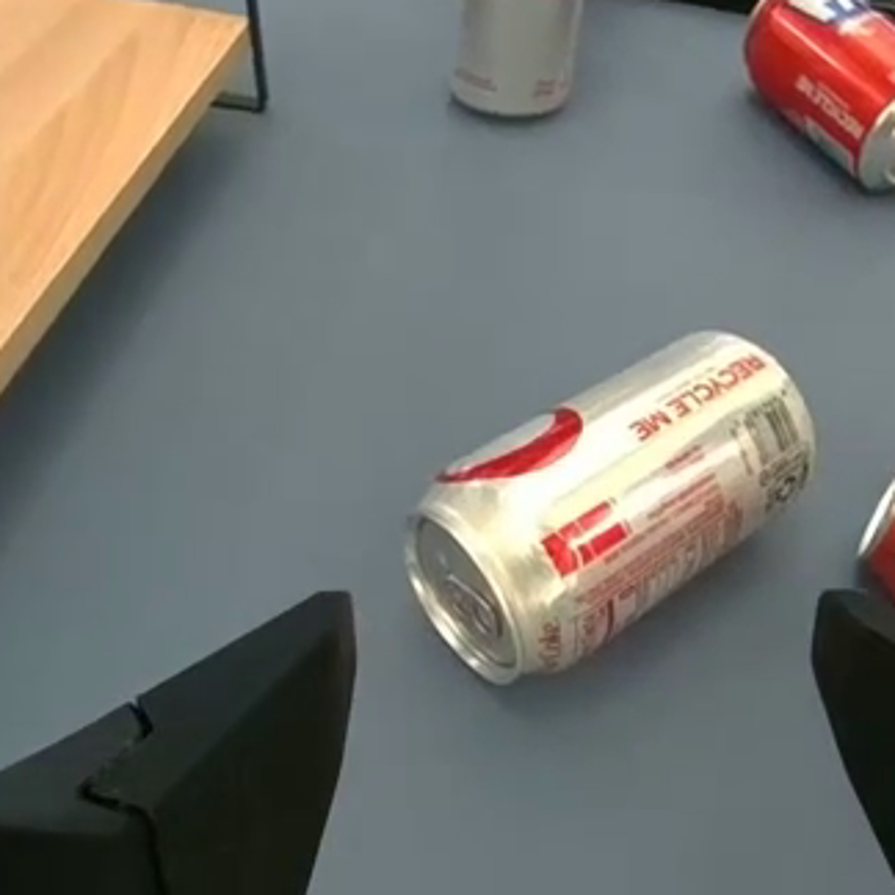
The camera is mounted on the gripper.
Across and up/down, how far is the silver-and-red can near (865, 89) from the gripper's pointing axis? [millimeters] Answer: Right 161 millimetres; up 84 millimetres.
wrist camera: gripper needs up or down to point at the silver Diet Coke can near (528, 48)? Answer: Up.
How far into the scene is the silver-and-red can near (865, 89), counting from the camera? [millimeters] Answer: About 422 millimetres.
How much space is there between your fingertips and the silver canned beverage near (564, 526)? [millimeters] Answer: About 118 millimetres.
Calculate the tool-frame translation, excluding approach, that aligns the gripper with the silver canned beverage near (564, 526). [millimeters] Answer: Right 5 millimetres; down 34 millimetres.
